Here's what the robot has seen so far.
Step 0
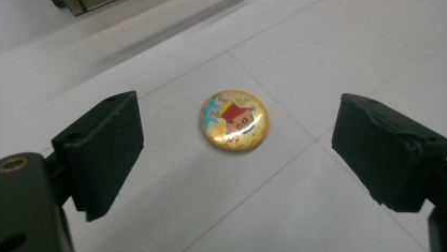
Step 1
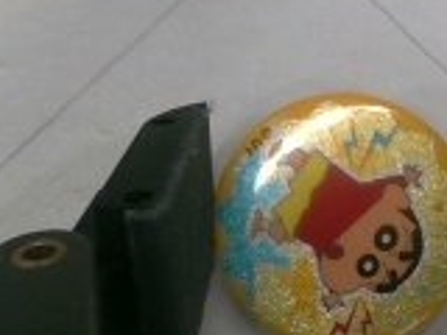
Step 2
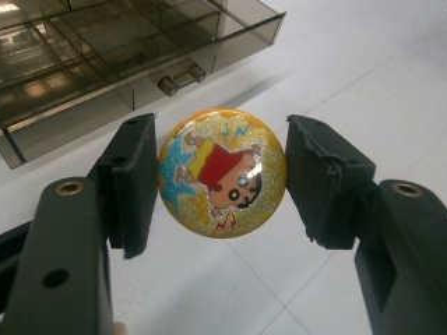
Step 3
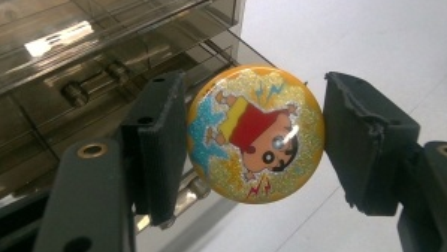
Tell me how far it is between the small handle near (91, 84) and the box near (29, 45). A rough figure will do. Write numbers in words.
four centimetres
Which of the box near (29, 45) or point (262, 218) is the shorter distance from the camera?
the box near (29, 45)
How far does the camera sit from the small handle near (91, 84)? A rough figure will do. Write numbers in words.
seventeen centimetres
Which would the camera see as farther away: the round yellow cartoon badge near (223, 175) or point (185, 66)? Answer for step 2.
point (185, 66)
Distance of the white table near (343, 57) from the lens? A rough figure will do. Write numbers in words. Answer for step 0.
eighteen centimetres
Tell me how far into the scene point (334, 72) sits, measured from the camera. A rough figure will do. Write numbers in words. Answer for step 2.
thirty-two centimetres
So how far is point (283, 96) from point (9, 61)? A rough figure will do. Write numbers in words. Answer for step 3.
thirteen centimetres
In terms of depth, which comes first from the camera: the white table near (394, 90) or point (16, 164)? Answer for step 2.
point (16, 164)
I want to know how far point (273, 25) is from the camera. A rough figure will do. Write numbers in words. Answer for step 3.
thirty-six centimetres
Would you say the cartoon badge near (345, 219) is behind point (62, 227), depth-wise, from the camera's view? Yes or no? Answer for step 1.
no
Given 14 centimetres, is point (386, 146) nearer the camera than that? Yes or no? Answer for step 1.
yes
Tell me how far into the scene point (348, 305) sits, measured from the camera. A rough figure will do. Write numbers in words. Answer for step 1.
nine centimetres
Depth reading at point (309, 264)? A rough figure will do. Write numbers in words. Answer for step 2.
nineteen centimetres
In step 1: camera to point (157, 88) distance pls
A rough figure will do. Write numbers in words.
twelve centimetres
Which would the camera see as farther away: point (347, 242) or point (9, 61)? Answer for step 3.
point (347, 242)
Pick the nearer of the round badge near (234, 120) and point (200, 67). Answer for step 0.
the round badge near (234, 120)
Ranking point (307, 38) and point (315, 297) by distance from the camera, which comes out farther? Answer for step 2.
point (307, 38)
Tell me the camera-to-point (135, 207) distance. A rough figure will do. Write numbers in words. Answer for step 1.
eight centimetres
